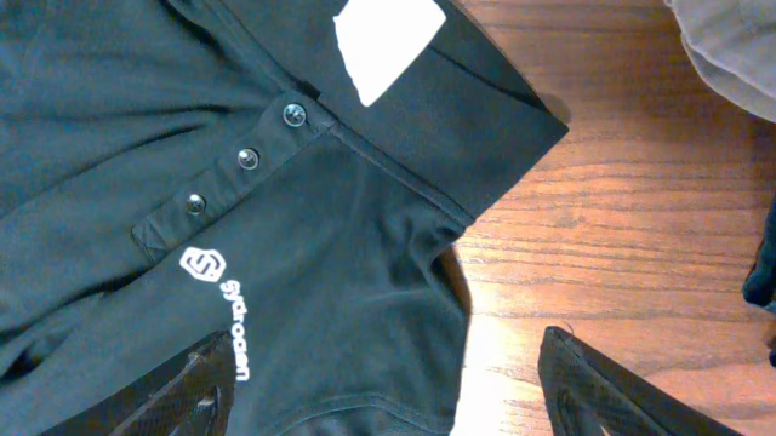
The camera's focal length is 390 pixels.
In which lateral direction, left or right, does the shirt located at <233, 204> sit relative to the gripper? left
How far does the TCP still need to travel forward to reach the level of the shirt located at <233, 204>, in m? 0.132
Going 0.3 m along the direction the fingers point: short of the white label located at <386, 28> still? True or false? False.
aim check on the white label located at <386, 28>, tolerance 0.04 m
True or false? False.
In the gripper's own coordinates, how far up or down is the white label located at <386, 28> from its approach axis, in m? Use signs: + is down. -0.075
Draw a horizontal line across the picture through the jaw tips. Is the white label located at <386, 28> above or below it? Above.
